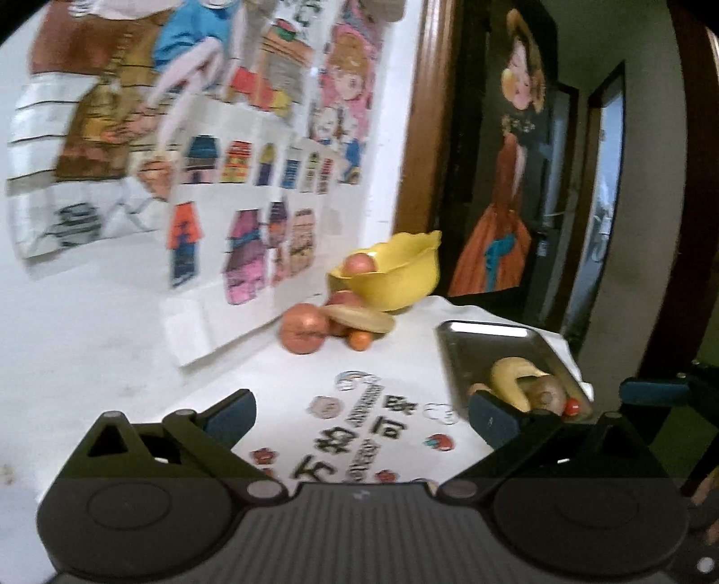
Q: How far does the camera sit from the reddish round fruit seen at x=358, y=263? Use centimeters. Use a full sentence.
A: Measured from the camera, the reddish round fruit seen at x=358, y=263 is 62.5 cm away.
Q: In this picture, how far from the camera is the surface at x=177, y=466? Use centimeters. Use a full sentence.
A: The camera is separated from the surface at x=177, y=466 by 6.3 cm.
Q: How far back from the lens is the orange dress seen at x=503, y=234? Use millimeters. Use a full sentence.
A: The orange dress seen at x=503, y=234 sits 1206 mm from the camera.
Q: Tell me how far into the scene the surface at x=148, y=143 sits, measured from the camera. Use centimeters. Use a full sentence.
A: The camera sees the surface at x=148, y=143 at a depth of 20.2 cm.
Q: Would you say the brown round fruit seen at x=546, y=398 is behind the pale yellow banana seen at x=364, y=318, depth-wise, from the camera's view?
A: no
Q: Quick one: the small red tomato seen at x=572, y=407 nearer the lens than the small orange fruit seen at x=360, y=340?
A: yes
